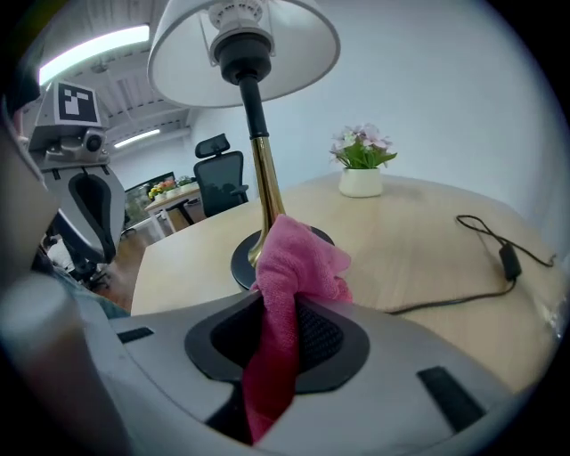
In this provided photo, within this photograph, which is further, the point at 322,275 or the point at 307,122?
the point at 307,122

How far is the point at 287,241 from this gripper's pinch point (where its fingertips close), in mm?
42

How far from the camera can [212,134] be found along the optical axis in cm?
210.2

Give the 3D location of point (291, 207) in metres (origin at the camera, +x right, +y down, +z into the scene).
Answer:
(0.029, -0.052, 0.363)

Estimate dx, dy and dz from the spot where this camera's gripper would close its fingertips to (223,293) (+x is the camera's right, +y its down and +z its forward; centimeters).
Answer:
(-6.3, 3.0, 4.2)

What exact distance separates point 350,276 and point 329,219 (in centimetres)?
14.7

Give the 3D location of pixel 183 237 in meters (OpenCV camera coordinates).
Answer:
(-0.248, 0.029, 0.298)

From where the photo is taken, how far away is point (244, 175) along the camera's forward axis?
1771mm

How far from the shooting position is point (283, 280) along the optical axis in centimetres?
9.6

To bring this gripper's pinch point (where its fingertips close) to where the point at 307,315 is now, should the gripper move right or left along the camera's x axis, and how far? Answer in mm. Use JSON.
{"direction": "right", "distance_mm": 24}

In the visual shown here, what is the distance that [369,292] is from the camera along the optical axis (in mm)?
120

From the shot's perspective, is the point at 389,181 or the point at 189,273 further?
the point at 389,181

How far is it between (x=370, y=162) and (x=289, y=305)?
0.393m

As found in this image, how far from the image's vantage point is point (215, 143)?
1.066 meters

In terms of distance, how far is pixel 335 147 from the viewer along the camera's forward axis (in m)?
0.339

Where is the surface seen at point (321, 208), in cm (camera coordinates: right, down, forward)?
(10.0, -4.3, 32.5)

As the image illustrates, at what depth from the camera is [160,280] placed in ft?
0.569

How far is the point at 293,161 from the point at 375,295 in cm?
111.7

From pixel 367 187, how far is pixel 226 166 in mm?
1178

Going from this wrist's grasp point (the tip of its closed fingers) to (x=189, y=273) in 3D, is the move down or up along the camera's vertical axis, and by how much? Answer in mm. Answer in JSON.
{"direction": "down", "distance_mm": 24}

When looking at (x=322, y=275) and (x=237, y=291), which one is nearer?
(x=322, y=275)

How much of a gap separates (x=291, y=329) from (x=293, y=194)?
428mm

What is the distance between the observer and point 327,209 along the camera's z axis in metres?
0.313

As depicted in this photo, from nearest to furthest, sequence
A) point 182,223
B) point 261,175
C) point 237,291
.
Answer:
point 261,175 < point 237,291 < point 182,223

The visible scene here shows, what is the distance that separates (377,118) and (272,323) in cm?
90.3

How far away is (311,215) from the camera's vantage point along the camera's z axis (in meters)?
0.301

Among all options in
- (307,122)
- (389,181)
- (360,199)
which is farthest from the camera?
(307,122)
